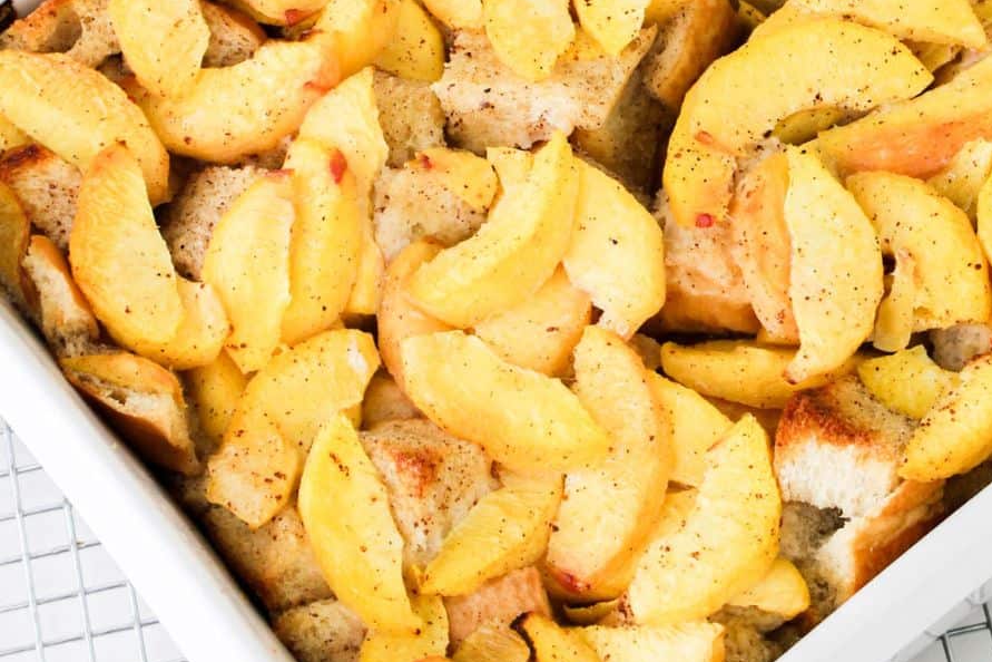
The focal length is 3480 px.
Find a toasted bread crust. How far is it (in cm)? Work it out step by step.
Position in the image: (428, 483)
Opposite edges: (409, 420), (443, 543)
Size in pixels = sqrt((443 - 409)^2 + (543 - 420)^2) = 128 px
True size: about 3.0 cm
Depth = focal length * true size / size in pixels = 3480 * 3.0 / 128 = 81.6 cm
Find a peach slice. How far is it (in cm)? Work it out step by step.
Position in the image: (614, 480)
Opposite edges: (593, 599), (628, 343)
Size in pixels = sqrt((628 - 593)^2 + (599 - 343)^2) = 258 px
True size: about 6.1 cm
Depth = focal length * true size / size in pixels = 3480 * 6.1 / 258 = 82.3 cm
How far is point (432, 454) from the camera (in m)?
0.828
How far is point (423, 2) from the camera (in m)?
0.890
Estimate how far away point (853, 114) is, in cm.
87.0
